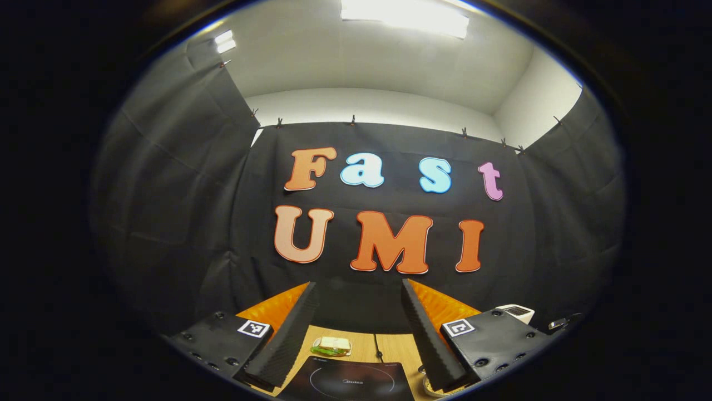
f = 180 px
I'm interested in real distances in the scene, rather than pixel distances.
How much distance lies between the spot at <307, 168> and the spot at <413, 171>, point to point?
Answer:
0.563m or so.
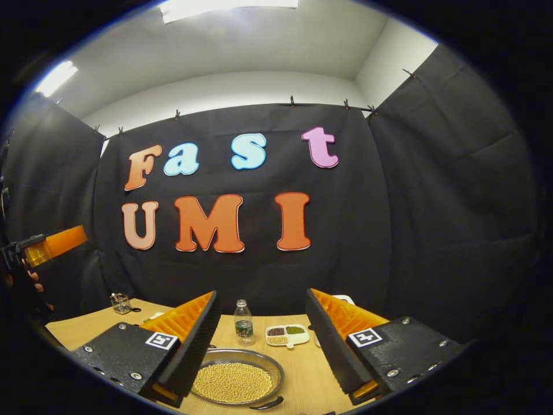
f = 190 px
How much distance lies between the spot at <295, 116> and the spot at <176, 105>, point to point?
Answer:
1.197m or so.
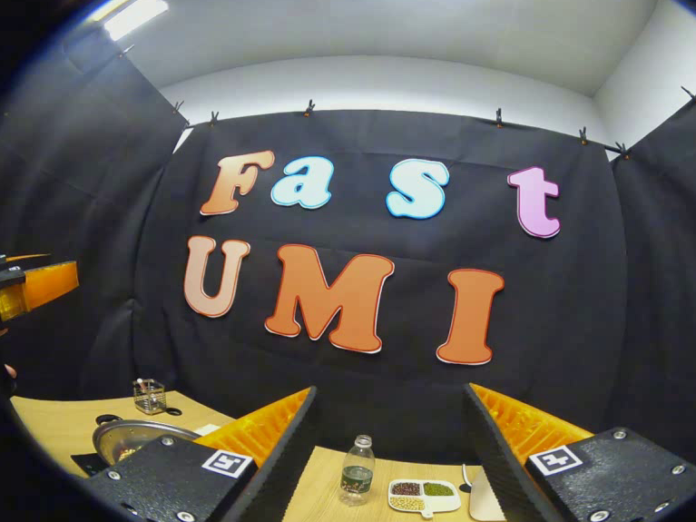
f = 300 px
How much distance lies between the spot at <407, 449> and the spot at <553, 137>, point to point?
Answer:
1.361m or so.
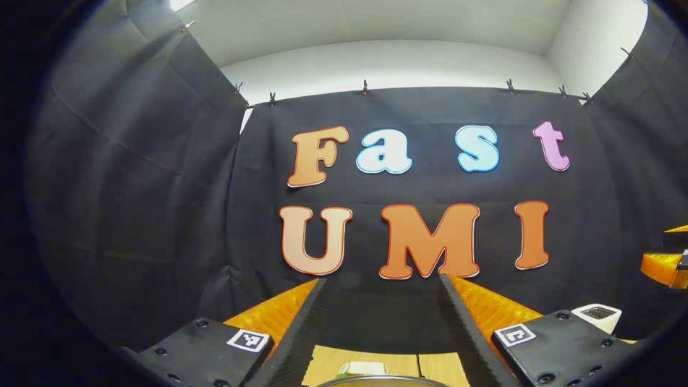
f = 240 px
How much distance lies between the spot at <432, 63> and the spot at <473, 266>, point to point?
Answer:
2.189m or so.
